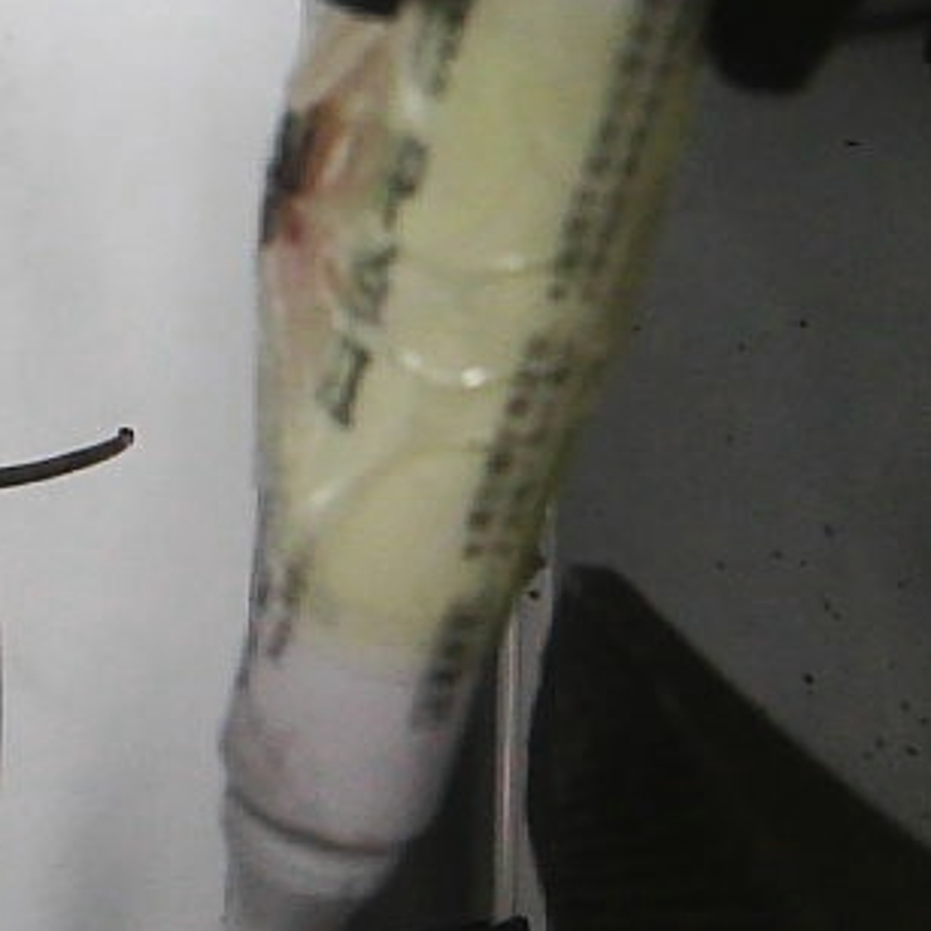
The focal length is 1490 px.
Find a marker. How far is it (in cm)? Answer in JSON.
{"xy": [486, 131], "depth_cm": 8.1}
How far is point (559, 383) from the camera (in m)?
0.09
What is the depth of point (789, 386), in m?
1.08
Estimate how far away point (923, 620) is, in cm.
99.1
